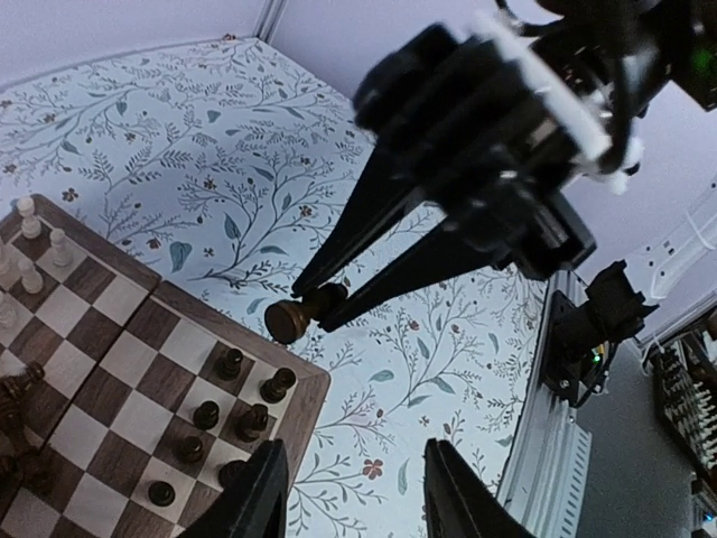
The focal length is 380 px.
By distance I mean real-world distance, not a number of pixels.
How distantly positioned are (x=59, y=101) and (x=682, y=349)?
1.407 metres

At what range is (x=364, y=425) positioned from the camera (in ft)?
0.938

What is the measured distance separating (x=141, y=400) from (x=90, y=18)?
1.692 ft

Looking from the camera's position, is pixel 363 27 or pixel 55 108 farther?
pixel 363 27

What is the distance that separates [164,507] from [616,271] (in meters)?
0.495

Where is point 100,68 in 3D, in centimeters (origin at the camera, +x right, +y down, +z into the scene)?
(-34.8, -26.6, 39.5)

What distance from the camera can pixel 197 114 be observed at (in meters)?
0.425

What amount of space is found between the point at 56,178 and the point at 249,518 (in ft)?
1.188

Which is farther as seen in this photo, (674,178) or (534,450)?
(674,178)

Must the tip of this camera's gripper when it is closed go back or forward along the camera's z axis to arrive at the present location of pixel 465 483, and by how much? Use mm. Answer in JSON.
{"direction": "back", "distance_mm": 24}

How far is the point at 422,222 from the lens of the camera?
0.495 metres

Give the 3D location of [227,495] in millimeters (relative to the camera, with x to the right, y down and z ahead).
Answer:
(-26, 48, 65)

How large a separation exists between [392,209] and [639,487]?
57.6 cm

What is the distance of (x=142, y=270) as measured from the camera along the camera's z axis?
0.818ft

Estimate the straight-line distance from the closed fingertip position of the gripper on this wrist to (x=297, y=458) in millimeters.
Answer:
154

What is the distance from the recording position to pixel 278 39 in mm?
701

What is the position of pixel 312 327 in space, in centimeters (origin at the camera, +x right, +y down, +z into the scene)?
(-3.7, 5.5, 32.1)

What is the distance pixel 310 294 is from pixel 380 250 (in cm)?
27.4

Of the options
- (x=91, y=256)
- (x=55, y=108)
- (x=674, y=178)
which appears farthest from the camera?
(x=674, y=178)

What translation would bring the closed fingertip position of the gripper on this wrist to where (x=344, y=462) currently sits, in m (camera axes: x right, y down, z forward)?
(-0.009, 0.096, 0.165)

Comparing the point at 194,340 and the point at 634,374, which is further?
the point at 634,374

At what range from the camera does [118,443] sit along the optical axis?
6.90 inches

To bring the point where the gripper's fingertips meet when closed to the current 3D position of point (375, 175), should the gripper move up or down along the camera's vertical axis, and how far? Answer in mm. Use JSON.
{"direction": "up", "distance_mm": 83}

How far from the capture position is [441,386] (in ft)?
1.130

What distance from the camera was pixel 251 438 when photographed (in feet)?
0.693

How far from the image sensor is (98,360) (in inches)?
7.75

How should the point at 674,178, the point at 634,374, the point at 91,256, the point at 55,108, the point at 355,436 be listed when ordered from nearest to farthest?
the point at 91,256 < the point at 355,436 < the point at 55,108 < the point at 674,178 < the point at 634,374
